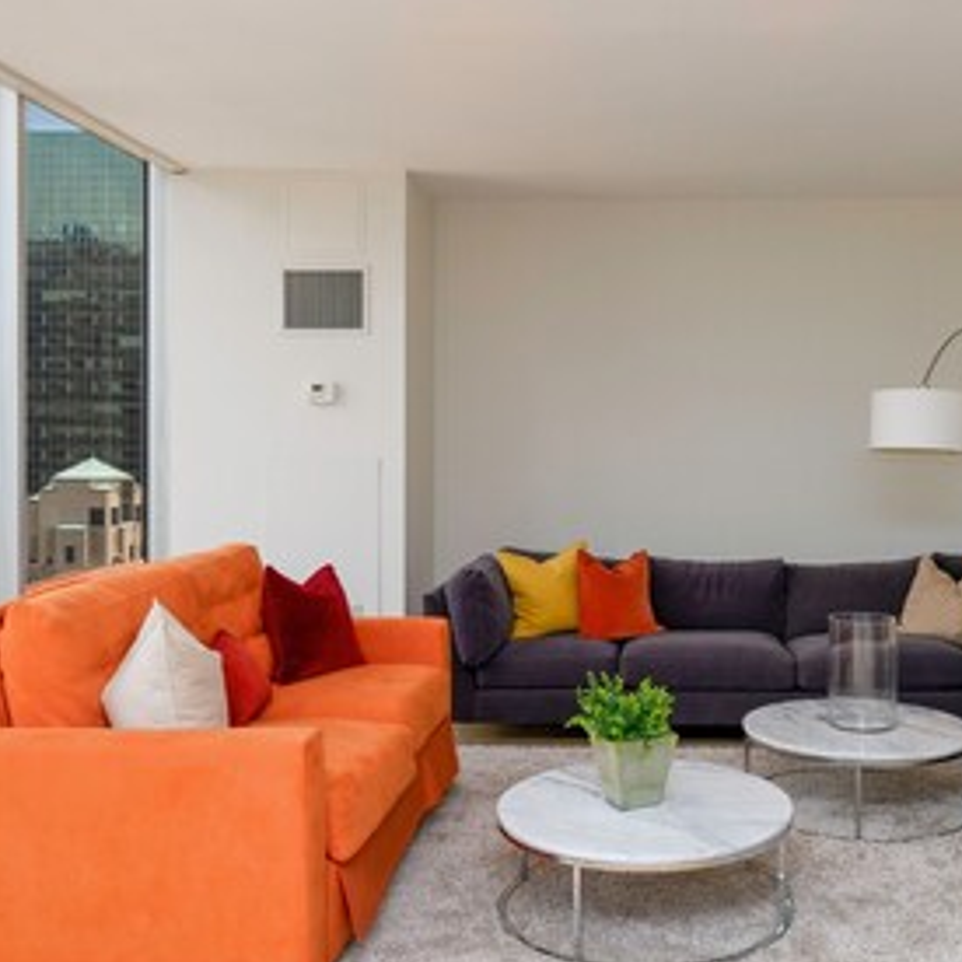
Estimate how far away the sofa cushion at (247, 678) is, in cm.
324.2
